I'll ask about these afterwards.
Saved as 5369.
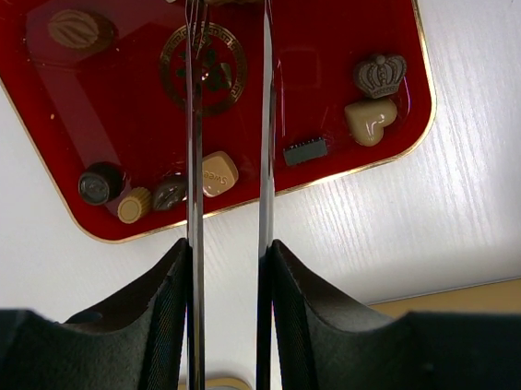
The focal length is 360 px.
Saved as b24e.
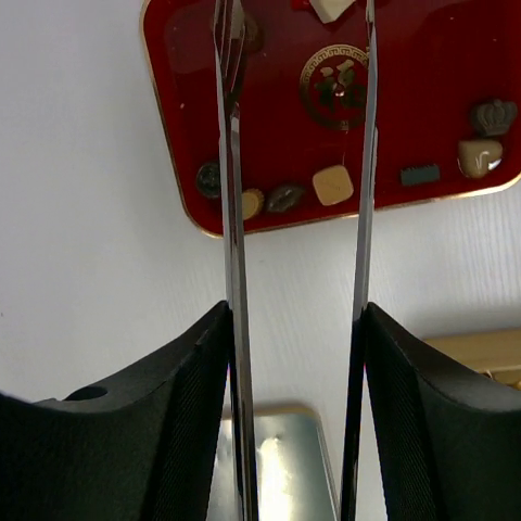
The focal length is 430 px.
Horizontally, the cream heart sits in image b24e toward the right.
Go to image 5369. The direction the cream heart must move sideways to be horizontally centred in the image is left.
